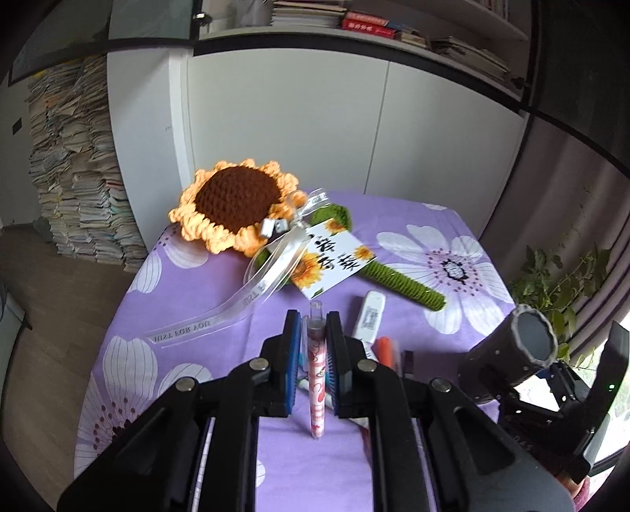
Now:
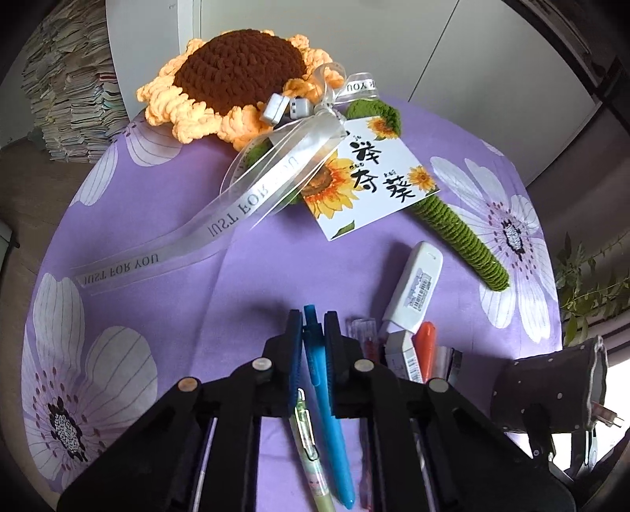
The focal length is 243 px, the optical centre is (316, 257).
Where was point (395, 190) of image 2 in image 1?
[346, 264]
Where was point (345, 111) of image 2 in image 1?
[310, 219]
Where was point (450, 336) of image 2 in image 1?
[404, 345]
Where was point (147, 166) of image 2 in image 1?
[186, 268]
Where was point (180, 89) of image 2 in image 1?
[203, 215]
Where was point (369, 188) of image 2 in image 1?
[329, 267]
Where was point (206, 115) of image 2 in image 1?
[225, 234]
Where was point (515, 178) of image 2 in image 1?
[457, 223]
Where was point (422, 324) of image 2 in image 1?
[377, 338]
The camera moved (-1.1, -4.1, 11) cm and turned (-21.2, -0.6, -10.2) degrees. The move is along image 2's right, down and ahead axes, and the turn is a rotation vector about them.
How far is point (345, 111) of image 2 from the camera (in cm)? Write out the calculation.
Match in image 1: (310, 219)
Lens distortion: too large to triangulate
Estimated depth ≈ 18.9 cm
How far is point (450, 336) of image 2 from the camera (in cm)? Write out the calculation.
Match in image 1: (404, 345)
Lens distortion: too large to triangulate
Estimated depth ≈ 15.5 cm
